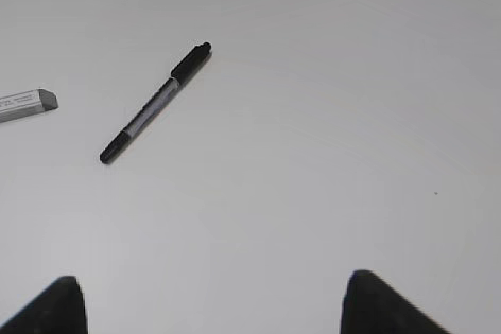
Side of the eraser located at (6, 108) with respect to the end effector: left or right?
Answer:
Should be left.
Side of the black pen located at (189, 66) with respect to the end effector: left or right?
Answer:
Should be left.
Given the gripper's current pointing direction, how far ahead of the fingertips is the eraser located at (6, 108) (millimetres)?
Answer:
Looks like 287 millimetres.
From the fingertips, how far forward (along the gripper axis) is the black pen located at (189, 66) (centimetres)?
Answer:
32.7 centimetres ahead.
